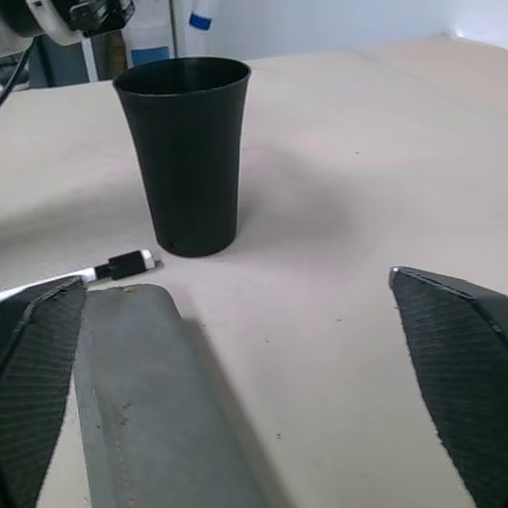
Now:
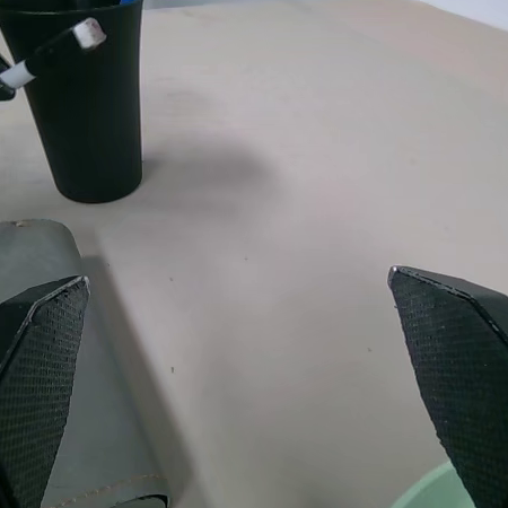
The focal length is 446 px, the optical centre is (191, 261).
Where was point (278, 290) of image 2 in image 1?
[382, 352]
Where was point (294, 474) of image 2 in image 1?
out of view
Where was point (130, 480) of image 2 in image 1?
out of view
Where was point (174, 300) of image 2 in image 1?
[278, 360]
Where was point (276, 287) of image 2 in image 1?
[379, 348]
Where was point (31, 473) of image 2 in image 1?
on the gripper
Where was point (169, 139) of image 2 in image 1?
[256, 193]
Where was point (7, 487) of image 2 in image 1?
on the gripper
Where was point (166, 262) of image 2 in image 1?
[266, 320]
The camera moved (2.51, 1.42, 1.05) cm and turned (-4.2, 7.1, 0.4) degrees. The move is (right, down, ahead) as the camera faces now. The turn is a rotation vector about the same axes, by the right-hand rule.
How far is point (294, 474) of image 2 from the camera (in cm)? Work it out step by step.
In image 1: out of view, so can't triangulate
Depth ~ 16.3 cm
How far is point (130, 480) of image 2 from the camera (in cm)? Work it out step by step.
In image 1: out of view, so can't triangulate
Depth ~ 13.7 cm
